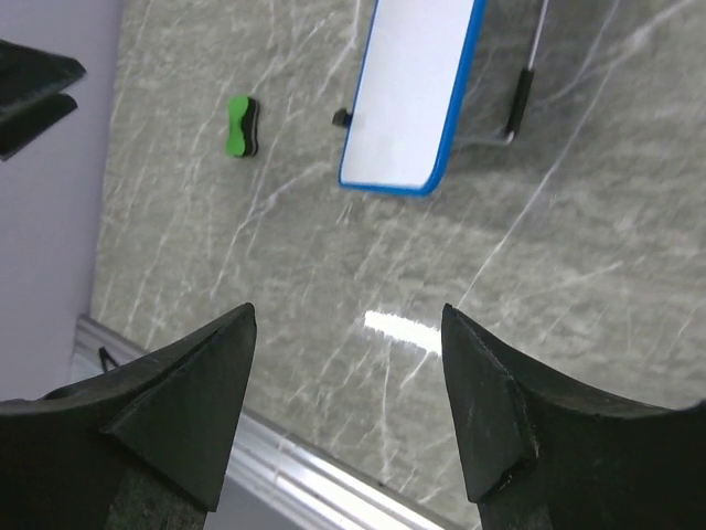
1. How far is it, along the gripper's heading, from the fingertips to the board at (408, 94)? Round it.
Around 0.20m
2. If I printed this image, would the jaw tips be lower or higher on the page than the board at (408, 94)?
Lower
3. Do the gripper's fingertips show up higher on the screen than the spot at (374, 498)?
Yes
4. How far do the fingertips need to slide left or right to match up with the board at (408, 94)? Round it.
Right 0.04m
